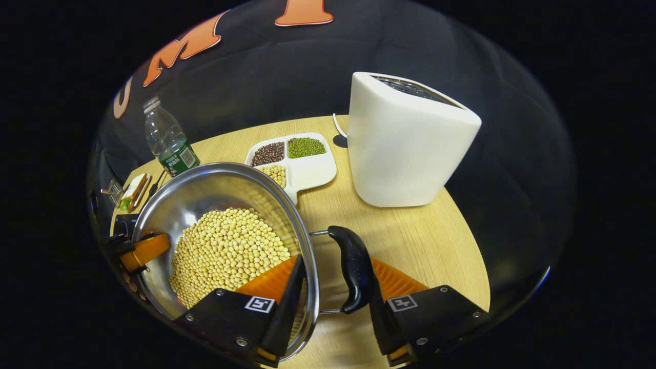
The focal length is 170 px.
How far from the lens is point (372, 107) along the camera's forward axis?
0.125 meters

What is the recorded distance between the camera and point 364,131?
0.160 meters

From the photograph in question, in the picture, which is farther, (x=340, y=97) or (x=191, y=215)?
(x=340, y=97)

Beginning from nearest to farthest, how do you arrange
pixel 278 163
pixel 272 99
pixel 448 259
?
1. pixel 448 259
2. pixel 278 163
3. pixel 272 99

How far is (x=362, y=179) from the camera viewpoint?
0.602ft

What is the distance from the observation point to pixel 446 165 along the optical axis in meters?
0.135

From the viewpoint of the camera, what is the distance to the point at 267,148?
29.5 centimetres

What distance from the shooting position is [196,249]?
0.150 m

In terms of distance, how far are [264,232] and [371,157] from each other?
0.503ft

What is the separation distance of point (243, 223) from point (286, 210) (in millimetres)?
99

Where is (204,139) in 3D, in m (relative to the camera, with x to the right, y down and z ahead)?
(-0.432, -0.193, 0.424)

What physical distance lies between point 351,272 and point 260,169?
0.701 ft

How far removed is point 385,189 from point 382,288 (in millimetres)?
116

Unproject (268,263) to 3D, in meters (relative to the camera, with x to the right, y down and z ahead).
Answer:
(-0.066, 0.092, 0.152)

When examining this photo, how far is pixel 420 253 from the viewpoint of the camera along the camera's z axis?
156 mm

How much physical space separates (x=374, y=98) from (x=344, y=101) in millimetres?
368

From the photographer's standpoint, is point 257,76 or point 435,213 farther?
point 257,76

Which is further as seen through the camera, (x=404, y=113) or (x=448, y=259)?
(x=448, y=259)

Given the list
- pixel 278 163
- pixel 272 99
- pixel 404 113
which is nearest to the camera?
pixel 404 113

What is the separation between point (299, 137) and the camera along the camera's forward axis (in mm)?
318

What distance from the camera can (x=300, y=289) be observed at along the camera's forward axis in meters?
0.096

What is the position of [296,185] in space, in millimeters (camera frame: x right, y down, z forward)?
(-45, -4, 223)

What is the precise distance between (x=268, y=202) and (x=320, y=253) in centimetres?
8.5
